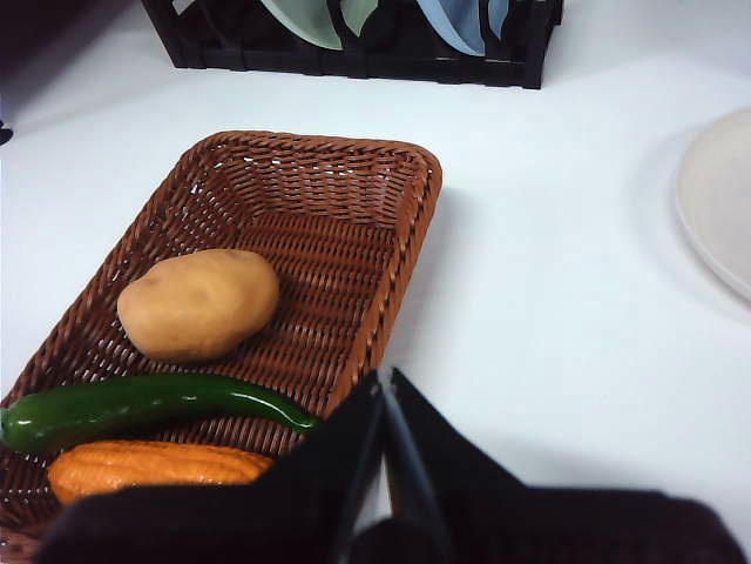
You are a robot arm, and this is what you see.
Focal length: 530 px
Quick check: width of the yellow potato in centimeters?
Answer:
Side to side, the width of the yellow potato is about 6.2 cm.
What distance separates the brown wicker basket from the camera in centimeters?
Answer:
The distance from the camera to the brown wicker basket is 39.7 cm.
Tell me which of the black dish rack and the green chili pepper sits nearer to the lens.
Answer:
When the black dish rack and the green chili pepper are compared by distance to the camera, the closer is the green chili pepper.
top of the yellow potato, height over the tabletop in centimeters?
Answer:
Measured up from the tabletop, the highest point of the yellow potato is at 7.8 cm.
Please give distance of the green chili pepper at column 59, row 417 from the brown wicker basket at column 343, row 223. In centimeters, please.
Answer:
A straight line from the green chili pepper at column 59, row 417 to the brown wicker basket at column 343, row 223 would be 21.7 cm long.
